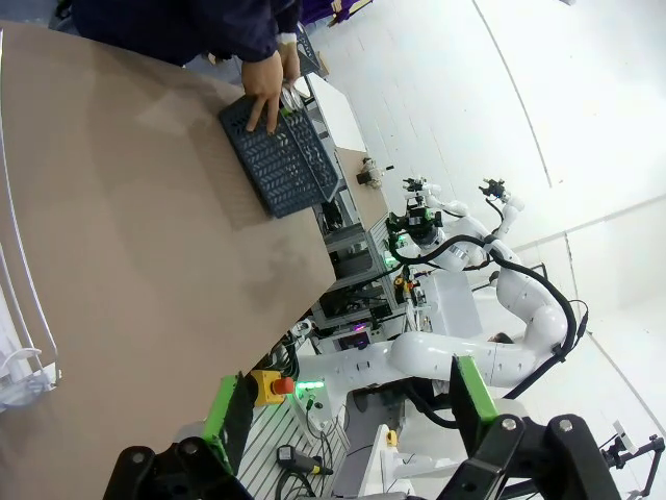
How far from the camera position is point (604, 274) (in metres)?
3.32

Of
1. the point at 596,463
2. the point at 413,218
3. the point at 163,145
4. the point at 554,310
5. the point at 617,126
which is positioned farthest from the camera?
the point at 617,126

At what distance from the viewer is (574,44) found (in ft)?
9.67

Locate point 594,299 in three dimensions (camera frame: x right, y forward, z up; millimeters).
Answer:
(2737, 3406, -317)

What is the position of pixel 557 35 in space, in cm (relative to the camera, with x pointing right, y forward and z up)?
(232.6, 300.4, 250.7)

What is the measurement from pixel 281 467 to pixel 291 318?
1.213 feet

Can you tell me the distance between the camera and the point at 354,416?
333.0cm

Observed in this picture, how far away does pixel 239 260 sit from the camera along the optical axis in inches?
27.08

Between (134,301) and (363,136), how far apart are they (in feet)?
12.88

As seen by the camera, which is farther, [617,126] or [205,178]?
[617,126]

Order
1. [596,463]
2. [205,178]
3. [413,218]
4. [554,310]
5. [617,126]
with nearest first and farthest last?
[596,463]
[205,178]
[554,310]
[413,218]
[617,126]

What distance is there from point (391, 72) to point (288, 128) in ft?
11.81

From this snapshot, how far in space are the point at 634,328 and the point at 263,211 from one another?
3.71 m

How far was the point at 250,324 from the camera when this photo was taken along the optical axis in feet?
2.17

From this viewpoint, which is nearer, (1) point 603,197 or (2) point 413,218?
(2) point 413,218

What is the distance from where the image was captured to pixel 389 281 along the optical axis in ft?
8.92

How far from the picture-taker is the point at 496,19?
320.9 centimetres

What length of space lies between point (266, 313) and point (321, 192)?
28.6 centimetres

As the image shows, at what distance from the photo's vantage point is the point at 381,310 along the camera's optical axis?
2.93m

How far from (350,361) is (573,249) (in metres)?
3.47

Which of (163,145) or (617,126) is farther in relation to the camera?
(617,126)

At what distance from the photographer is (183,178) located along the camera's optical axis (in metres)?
0.58

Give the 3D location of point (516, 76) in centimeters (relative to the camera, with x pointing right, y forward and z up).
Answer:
(184.7, 328.7, 202.4)
